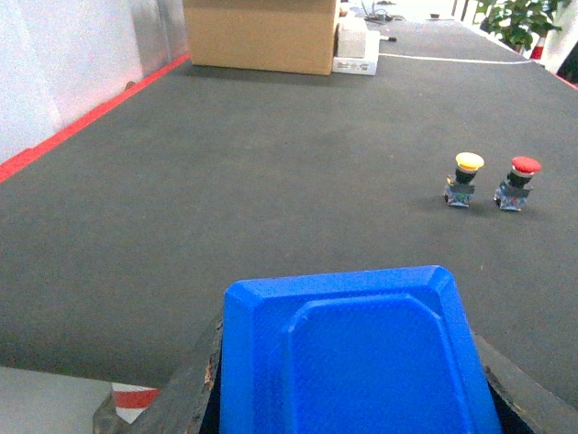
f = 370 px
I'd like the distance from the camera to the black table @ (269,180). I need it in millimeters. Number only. 635
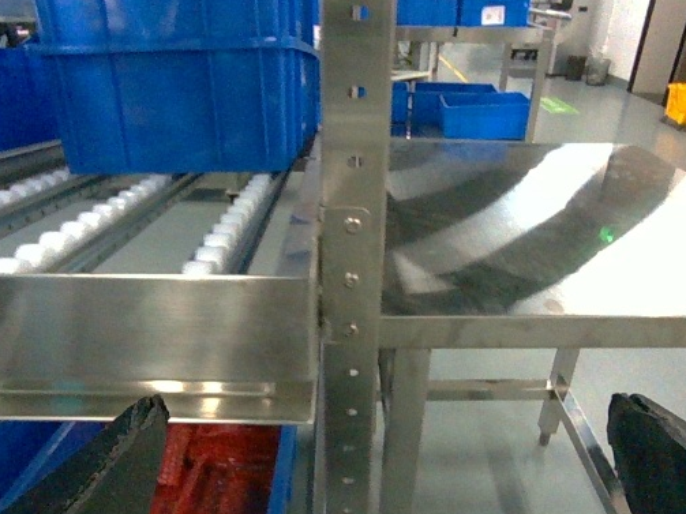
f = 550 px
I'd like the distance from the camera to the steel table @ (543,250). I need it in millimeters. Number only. 643
